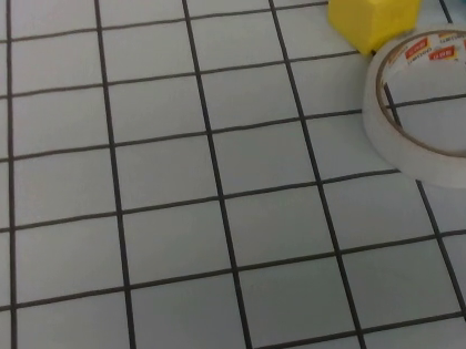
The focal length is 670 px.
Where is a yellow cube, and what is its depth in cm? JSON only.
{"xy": [367, 20], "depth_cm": 36.2}
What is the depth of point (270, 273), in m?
0.316
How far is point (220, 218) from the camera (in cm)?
33.0
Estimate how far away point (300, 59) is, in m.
0.383
